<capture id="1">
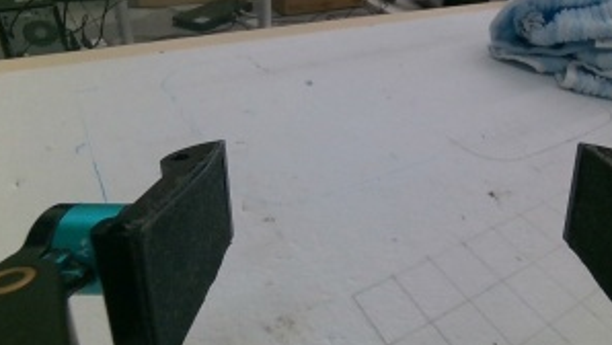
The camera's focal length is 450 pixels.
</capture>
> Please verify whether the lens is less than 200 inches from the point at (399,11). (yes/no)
yes
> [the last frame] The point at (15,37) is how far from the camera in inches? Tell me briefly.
Looks like 53.5 inches.
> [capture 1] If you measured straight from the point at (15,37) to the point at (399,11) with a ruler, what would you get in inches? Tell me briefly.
Roughly 68.3 inches.
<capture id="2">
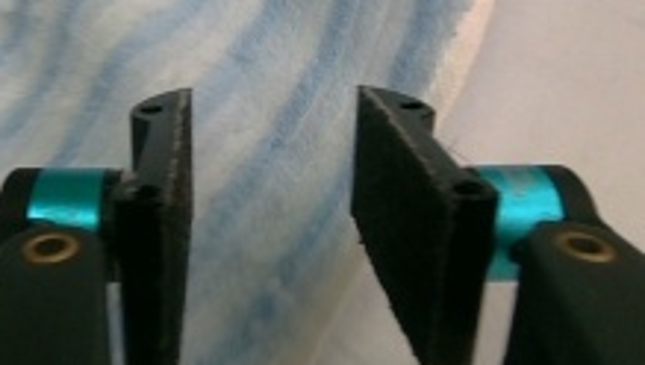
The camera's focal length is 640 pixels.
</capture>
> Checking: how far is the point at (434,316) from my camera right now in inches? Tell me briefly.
Roughly 3.1 inches.
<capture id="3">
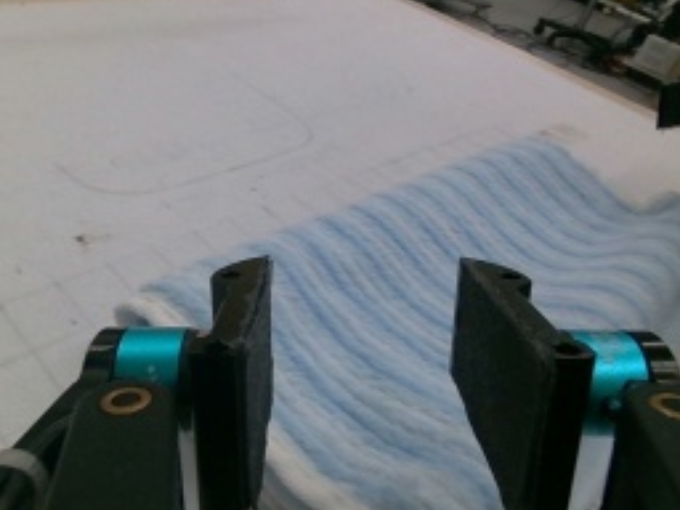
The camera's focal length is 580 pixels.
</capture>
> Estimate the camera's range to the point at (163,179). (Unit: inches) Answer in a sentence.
It's about 10.2 inches away.
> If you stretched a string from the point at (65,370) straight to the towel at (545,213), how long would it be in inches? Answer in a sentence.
The distance is about 8.9 inches.
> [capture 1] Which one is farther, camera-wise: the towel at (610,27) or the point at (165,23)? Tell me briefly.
Farther: the point at (165,23)
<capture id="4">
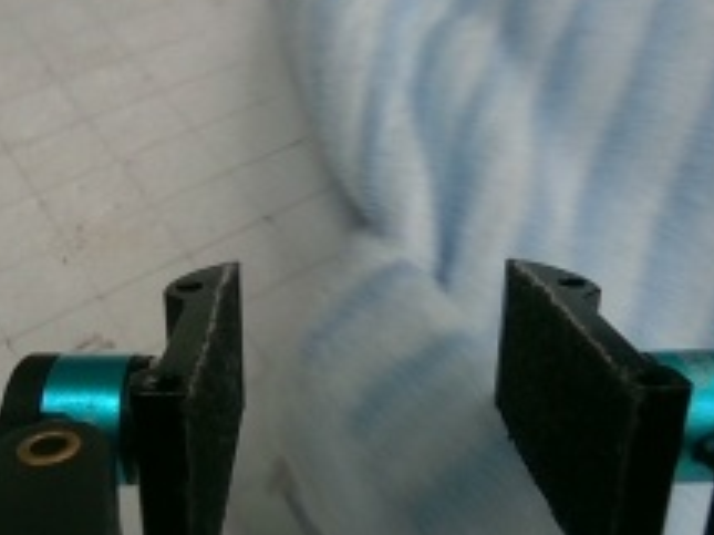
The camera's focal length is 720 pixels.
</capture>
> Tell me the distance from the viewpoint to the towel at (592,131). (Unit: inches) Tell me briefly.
Approximately 8.9 inches.
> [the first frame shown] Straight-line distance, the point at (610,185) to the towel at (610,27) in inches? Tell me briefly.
Just about 12.1 inches.
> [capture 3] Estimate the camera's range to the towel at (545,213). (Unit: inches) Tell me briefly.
Roughly 11.3 inches from the viewpoint.
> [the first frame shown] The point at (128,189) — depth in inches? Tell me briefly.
8.8 inches from the camera.
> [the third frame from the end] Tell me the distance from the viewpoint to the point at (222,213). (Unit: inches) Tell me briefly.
About 5.1 inches.
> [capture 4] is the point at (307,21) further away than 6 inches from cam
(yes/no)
yes
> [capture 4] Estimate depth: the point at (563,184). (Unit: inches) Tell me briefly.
About 8.3 inches from the camera.
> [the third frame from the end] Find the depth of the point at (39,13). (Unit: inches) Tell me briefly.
Depth: 5.9 inches.
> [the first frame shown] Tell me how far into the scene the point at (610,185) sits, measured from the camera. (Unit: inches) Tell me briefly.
Roughly 3.0 inches from the viewpoint.
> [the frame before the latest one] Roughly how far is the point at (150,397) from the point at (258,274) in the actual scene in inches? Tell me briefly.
Looks like 1.3 inches.
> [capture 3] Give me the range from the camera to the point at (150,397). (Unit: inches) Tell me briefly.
Depth: 2.6 inches.
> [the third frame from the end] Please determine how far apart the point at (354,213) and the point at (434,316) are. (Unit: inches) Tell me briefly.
Roughly 2.0 inches.
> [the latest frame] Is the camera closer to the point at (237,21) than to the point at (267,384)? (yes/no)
no
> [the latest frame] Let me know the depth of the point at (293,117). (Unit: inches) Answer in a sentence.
It's 8.4 inches away.
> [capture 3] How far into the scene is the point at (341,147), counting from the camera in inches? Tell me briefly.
13.0 inches or so.
